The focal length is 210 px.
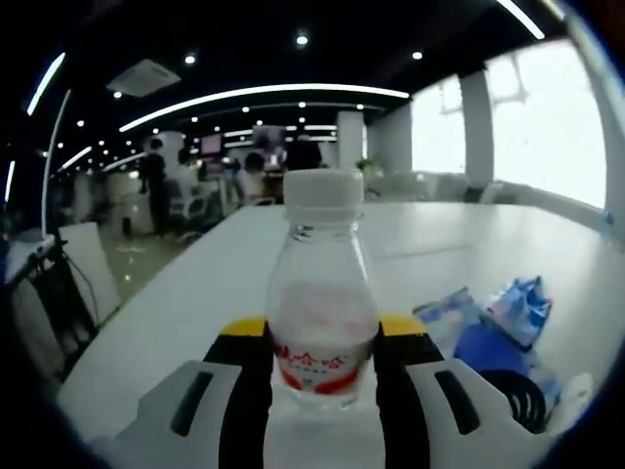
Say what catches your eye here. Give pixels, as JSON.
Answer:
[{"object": "small clear water bottle", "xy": [322, 313]}]

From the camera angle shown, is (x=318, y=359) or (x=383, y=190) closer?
(x=318, y=359)

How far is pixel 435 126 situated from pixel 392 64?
4.766 ft

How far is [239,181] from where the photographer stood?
93.42 inches

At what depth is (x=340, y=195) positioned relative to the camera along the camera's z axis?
0.075 m

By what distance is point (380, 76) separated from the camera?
10.844 feet

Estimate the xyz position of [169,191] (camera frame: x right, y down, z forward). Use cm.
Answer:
(-206.3, -50.8, 225.0)

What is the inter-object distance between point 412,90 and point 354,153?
2447 millimetres

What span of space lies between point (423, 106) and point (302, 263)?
4.729m

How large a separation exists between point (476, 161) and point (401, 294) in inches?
124.81

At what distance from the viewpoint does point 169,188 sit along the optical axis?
2237mm

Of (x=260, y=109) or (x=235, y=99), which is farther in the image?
(x=260, y=109)

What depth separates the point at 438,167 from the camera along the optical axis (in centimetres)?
332.9

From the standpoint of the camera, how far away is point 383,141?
560.0cm

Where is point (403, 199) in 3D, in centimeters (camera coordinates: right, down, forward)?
(99.8, -35.2, 233.0)

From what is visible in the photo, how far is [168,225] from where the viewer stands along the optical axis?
256.1 centimetres

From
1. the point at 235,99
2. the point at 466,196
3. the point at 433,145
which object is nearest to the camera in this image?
the point at 466,196

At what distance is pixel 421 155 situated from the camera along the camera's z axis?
384.5cm
